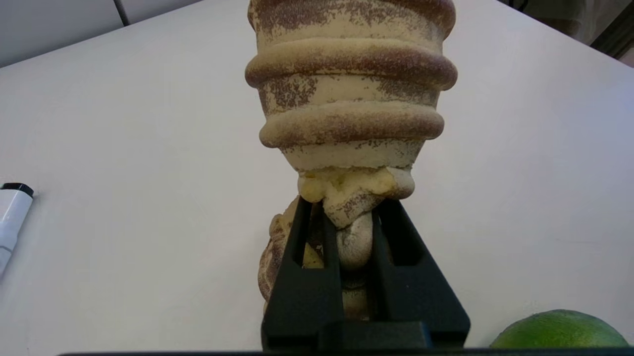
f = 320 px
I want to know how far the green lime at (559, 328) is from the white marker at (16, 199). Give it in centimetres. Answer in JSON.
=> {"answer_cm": 28.1}
